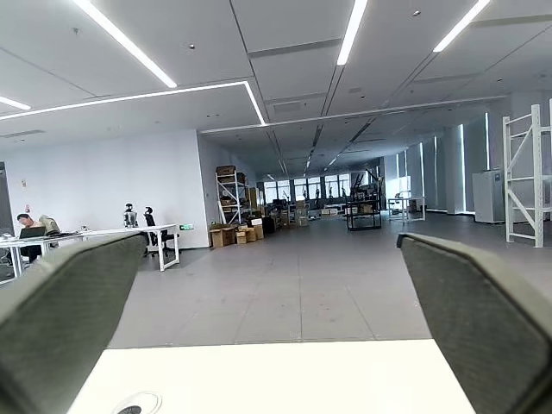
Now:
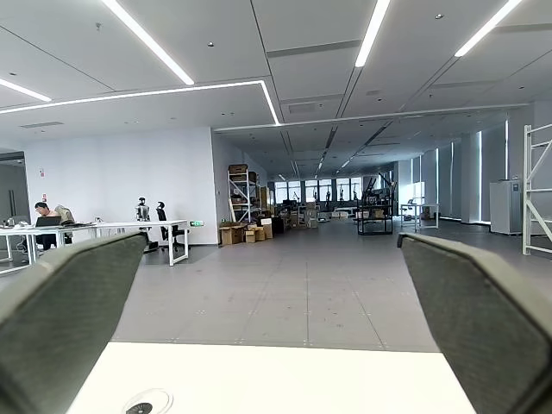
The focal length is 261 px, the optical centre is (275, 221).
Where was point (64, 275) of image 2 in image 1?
on the gripper
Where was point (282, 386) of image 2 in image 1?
[270, 380]
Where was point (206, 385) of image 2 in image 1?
[196, 384]
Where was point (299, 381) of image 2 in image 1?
[287, 374]
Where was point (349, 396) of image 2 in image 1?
[335, 384]
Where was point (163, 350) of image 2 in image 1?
[153, 353]
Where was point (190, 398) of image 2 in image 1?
[180, 397]
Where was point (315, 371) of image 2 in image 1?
[302, 363]
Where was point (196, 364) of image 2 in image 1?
[186, 364]
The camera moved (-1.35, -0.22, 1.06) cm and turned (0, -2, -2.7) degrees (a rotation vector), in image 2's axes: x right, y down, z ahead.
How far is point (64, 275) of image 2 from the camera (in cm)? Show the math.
Same point in image 1: it moves with the camera, so can't triangulate
Depth by eye ≈ 6.1 cm
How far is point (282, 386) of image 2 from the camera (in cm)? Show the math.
Same point in image 1: (270, 380)
Lens distortion: small
Without the rotation = (270, 380) rotated by (0, 2, 2.7) degrees = (272, 380)
Shift in x = 272 - 282 = -10 px
Pixels from centre = 272 - 275 = -3 px
Depth = (focal length × move right - pixels from centre × move ahead) / shift = (261 × (-1.35) - (-3) × 1.06) / (-10) = (-352.35 - (-3.18)) / (-10) = -349.17 / (-10) = 34.9 cm
